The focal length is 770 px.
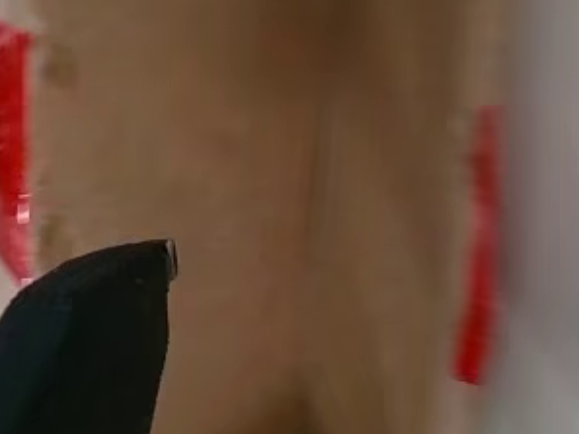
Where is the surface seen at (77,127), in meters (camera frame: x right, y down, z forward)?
(-0.033, -0.014, 0.124)

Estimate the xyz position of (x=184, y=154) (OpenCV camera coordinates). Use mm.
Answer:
(-18, -11, 140)

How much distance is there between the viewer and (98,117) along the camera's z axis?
0.126m

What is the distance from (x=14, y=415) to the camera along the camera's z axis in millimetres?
64

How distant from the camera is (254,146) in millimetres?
148

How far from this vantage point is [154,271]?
3.84 inches

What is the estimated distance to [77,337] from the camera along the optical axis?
0.236ft

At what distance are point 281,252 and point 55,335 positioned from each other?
0.317 feet

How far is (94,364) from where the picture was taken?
0.075 meters

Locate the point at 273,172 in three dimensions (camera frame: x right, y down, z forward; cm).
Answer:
(-0.3, -0.9, 15.4)

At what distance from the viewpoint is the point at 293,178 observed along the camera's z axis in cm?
15.7

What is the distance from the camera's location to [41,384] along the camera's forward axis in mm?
66

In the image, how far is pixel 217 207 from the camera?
150 mm
